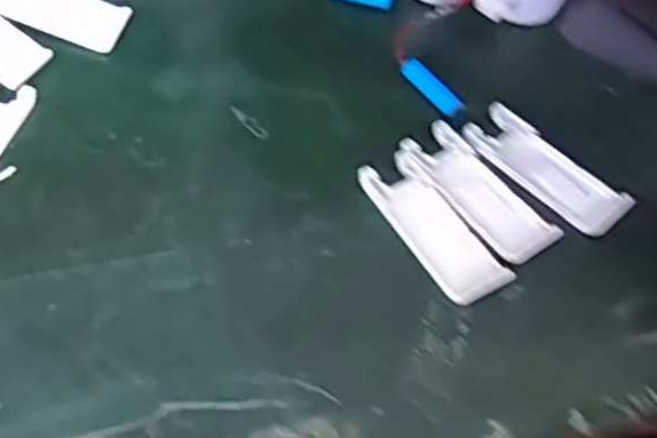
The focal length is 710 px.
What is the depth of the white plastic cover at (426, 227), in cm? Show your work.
Endpoints: (365, 165), (486, 295)
True size ≈ 11.3 cm
Apparent size = sqrt((486 - 365)^2 + (295 - 165)^2) = 178 px
Depth = focal length * true size / apparent size = 710 * 11.3 / 178 = 45.1 cm
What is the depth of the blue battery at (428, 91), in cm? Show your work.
Endpoints: (404, 61), (457, 113)
True size ≈ 5.4 cm
Apparent size = sqrt((457 - 404)^2 + (113 - 61)^2) = 74 px
Depth = focal length * true size / apparent size = 710 * 5.4 / 74 = 51.8 cm
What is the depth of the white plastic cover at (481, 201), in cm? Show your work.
Endpoints: (408, 139), (534, 255)
True size ≈ 11.2 cm
Apparent size = sqrt((534 - 408)^2 + (255 - 139)^2) = 171 px
Depth = focal length * true size / apparent size = 710 * 11.2 / 171 = 46.5 cm
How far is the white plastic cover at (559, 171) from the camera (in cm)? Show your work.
Endpoints: (471, 125), (613, 226)
True size ≈ 11.7 cm
Apparent size = sqrt((613 - 471)^2 + (226 - 125)^2) = 174 px
Depth = focal length * true size / apparent size = 710 * 11.7 / 174 = 47.7 cm
